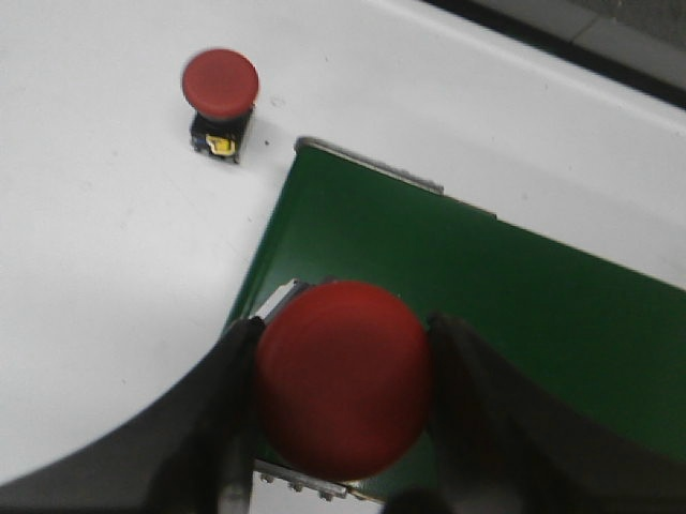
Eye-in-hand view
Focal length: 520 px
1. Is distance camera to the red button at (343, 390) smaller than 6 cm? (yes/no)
No.
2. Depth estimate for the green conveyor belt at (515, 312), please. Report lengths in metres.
Approximately 0.273 m.
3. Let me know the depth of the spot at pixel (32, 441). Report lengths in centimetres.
Approximately 27.9 cm.
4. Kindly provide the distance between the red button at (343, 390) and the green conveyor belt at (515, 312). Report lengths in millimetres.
Approximately 193 mm.
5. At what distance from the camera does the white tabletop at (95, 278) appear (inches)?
Approximately 11.9 in.
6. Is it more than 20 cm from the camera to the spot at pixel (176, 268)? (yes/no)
Yes.
